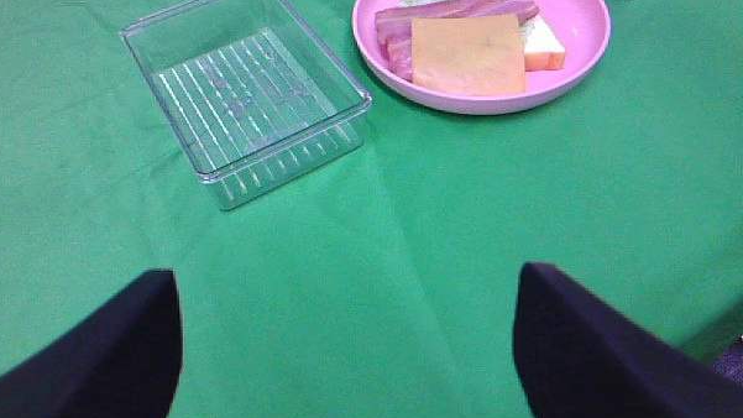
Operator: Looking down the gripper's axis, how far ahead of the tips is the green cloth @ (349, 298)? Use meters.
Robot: 0.227 m
